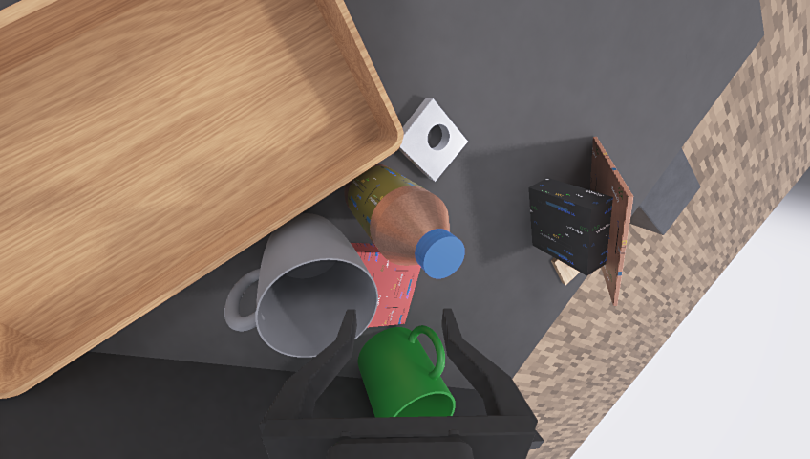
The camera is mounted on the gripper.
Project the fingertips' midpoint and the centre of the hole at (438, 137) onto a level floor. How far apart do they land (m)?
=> 0.13 meters
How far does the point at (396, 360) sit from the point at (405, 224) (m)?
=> 0.22 meters
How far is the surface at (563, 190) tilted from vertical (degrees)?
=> 0°
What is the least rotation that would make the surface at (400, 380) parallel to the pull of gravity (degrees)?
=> 0°
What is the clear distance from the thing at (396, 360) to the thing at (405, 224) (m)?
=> 0.15 meters
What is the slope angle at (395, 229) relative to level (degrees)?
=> 59°
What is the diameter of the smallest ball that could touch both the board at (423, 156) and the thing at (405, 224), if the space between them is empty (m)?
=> 0.02 meters
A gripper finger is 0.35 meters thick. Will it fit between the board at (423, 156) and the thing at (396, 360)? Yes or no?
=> no
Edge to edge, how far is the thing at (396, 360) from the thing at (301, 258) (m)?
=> 0.12 meters
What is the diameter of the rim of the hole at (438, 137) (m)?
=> 0.03 meters
